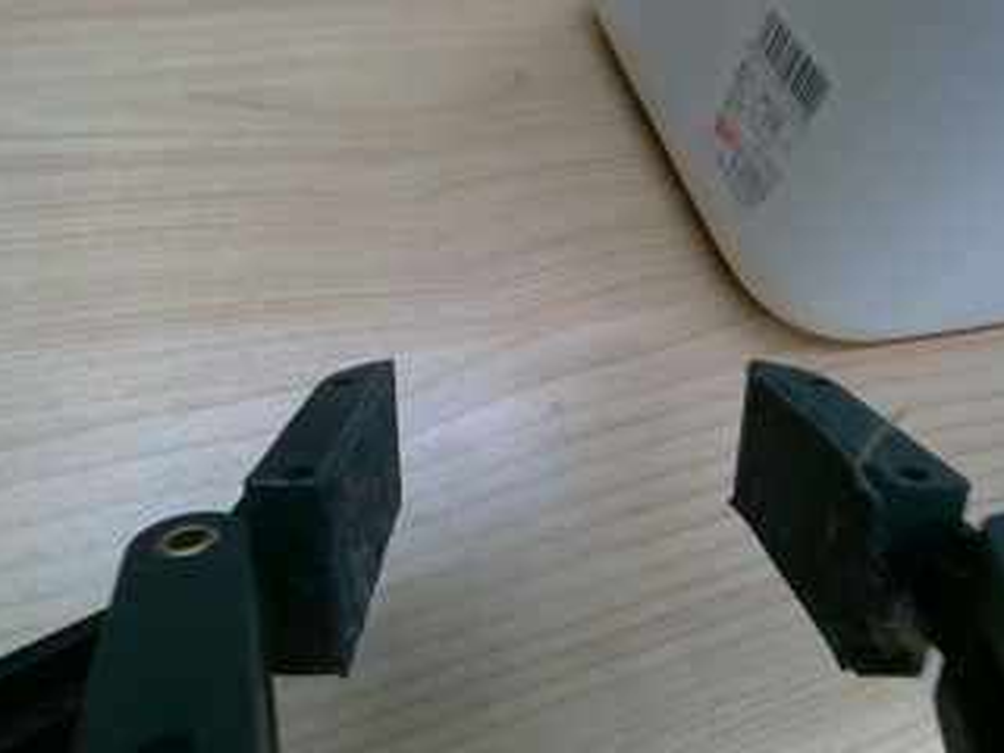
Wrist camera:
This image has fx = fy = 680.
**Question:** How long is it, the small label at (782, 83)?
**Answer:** 3.4cm.

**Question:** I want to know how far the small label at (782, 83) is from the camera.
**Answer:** 13.7cm.

